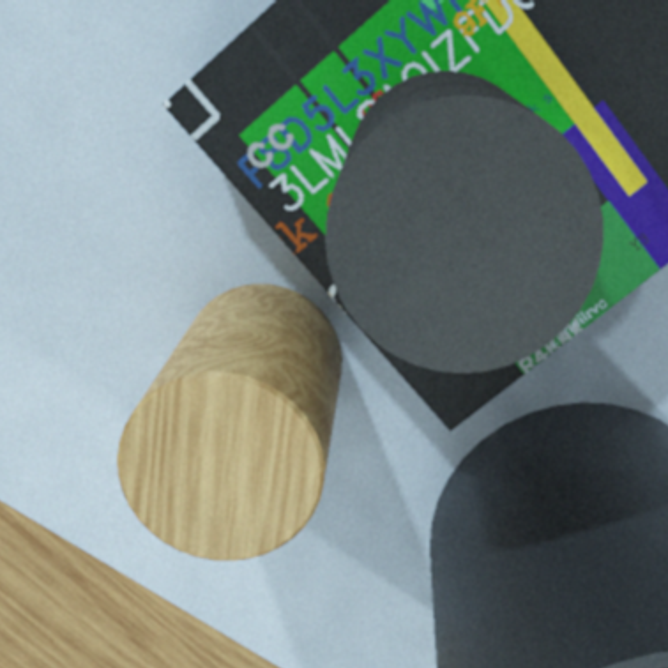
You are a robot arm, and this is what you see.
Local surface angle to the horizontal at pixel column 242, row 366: 89 deg
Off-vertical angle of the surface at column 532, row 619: 0 deg
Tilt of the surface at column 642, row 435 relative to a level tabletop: 90 deg
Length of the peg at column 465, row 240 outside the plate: 6.7 centimetres
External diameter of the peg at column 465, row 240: 3.8 centimetres
